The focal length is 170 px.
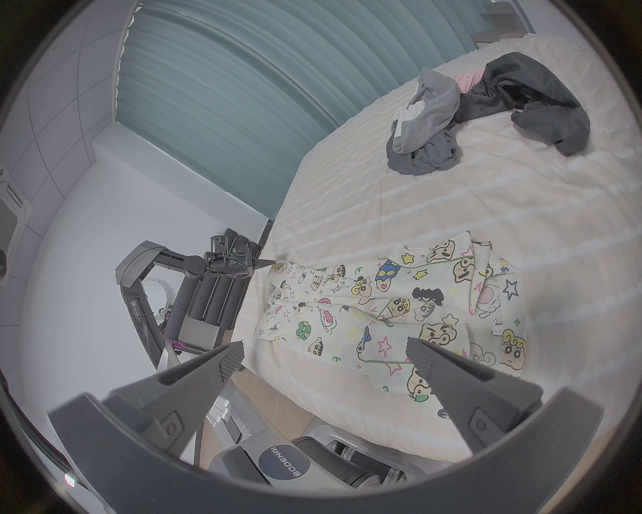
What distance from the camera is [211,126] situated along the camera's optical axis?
131.7cm

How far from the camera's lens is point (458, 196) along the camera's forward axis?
0.842 feet

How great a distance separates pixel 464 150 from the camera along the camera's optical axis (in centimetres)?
27.3

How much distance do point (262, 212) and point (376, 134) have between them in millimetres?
2178

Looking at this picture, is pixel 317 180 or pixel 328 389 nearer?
pixel 328 389

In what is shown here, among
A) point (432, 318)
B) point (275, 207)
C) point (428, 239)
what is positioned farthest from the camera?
point (275, 207)

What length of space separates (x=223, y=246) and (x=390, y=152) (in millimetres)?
556

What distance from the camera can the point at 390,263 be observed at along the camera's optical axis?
11.31 inches

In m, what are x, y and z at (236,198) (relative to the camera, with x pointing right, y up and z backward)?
(-1.185, 0.825, -2.225)

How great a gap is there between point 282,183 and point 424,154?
1.913 metres

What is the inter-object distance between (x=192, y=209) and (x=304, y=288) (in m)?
2.196

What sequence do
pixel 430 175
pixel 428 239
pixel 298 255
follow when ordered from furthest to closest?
pixel 298 255 > pixel 430 175 > pixel 428 239

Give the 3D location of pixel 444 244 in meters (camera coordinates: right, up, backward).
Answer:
(0.187, 0.018, -0.227)

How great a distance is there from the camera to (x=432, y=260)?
0.764 feet

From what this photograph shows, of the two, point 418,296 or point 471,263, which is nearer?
point 471,263

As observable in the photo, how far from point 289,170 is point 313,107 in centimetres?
74.4

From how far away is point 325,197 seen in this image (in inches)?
25.69

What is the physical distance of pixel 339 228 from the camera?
48.7 centimetres

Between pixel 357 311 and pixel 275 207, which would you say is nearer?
pixel 357 311

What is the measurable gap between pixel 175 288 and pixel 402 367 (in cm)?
243.6

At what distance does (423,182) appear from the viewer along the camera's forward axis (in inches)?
13.14

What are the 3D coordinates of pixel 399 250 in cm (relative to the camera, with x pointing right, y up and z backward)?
(13.8, 1.1, -29.0)

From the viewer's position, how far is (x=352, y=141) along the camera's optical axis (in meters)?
0.751
